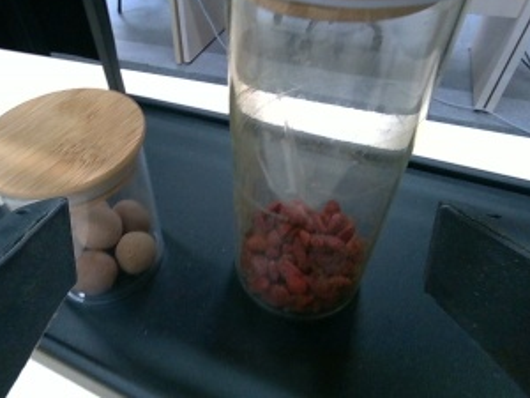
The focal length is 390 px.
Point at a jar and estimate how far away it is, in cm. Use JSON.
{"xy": [59, 147], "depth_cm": 14.9}
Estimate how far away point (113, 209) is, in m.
0.155
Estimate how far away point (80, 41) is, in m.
1.311
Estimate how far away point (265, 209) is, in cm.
14.2
